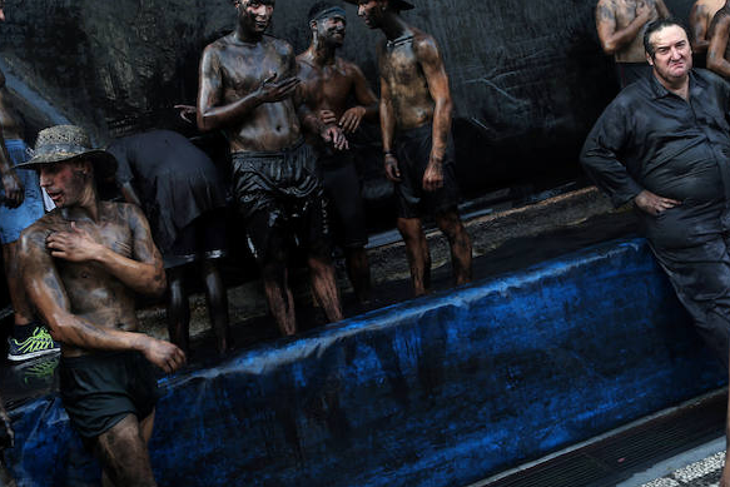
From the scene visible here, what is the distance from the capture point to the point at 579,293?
15.0 feet

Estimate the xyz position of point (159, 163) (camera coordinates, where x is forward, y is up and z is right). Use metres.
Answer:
(5.12, 0.49, -1.26)

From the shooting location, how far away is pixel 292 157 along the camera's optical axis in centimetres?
508

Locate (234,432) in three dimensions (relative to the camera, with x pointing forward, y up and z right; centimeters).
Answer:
(392, -87, -60)

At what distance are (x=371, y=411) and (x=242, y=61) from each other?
2.19m

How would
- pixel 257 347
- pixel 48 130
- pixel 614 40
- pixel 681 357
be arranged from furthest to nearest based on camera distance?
pixel 614 40
pixel 681 357
pixel 257 347
pixel 48 130

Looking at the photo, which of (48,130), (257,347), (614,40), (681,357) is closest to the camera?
(48,130)

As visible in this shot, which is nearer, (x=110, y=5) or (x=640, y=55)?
(x=110, y=5)

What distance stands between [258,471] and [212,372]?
524 millimetres

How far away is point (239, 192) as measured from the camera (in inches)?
198

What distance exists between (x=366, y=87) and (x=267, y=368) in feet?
8.10

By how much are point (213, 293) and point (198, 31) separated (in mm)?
1797

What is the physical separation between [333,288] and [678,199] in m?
2.12

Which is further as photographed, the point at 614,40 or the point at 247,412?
the point at 614,40

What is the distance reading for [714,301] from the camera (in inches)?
181

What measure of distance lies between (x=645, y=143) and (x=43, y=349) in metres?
3.75

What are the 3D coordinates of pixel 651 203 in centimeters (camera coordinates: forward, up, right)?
(463, 22, 158)

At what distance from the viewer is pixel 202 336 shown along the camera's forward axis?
5829mm

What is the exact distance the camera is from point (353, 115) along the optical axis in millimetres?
5594

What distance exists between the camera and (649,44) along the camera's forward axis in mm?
4615

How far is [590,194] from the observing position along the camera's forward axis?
7.29 m

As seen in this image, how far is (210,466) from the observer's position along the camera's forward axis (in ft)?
12.7

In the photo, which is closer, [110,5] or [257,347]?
[257,347]
